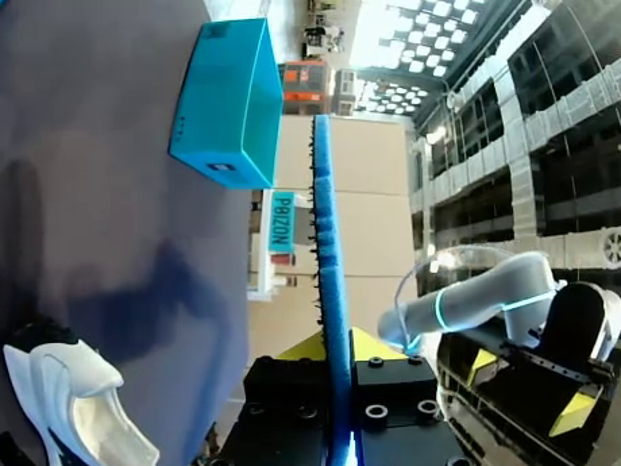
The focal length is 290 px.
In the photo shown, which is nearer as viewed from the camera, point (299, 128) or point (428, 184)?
point (299, 128)

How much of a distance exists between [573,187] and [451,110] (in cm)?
435.1

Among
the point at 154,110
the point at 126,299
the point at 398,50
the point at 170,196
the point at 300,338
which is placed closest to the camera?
the point at 126,299

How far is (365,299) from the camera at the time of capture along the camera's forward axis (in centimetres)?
232.2

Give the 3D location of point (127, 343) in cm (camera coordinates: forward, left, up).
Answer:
(33.3, 27.2, -16.2)

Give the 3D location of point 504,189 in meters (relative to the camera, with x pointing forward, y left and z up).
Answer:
(4.758, -3.886, 0.850)

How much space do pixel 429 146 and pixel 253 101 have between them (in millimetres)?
7916

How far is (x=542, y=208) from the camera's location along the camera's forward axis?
369.6 centimetres

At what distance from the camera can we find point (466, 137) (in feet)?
19.398

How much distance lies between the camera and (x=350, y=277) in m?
2.396

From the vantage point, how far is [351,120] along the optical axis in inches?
109.04

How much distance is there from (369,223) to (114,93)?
2.413m

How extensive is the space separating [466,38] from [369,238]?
266.29 inches

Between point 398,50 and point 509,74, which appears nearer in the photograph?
point 509,74

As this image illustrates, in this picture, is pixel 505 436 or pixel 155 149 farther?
pixel 505 436

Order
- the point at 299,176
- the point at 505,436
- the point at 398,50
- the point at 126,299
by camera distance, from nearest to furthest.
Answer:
1. the point at 126,299
2. the point at 299,176
3. the point at 505,436
4. the point at 398,50

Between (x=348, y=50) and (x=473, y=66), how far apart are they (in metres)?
3.285

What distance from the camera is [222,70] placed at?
446 millimetres

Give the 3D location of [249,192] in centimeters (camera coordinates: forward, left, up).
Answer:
(107.5, 23.8, 15.3)

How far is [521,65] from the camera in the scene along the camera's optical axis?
3.797 metres

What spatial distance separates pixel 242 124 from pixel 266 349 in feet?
6.763

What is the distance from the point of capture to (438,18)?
4.952 m

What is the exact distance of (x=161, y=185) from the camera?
1.445 ft
